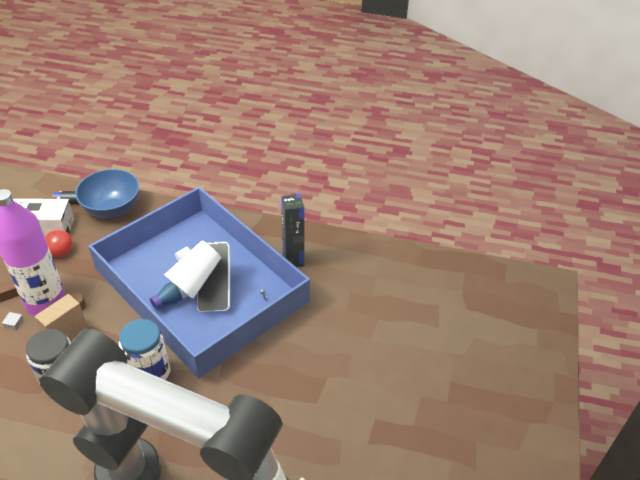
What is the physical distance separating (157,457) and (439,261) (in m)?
0.77

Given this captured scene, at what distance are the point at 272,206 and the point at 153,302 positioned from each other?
1551 millimetres

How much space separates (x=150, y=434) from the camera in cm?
131.3

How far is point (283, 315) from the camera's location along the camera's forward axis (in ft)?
4.91

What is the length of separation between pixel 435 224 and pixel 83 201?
1.63m

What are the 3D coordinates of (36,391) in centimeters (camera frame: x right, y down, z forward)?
(-55.6, 29.7, 137.3)

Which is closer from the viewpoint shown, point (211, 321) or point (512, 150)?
point (211, 321)

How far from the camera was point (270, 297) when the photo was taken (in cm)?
154.8

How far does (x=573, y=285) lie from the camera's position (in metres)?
1.59

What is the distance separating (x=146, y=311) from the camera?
1.45 metres

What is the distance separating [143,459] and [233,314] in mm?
386

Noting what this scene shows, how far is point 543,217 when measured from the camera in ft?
9.81

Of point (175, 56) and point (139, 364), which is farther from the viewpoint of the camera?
point (175, 56)

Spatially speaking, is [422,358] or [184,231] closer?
[422,358]

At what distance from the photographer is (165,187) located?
10.124ft

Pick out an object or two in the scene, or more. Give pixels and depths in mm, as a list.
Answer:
- bowl (108, 193): 1767 mm
- jar (145, 347): 1292 mm

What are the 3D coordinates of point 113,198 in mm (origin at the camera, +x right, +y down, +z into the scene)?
(-520, -105, 1764)

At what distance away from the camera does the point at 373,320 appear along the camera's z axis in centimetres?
151.1
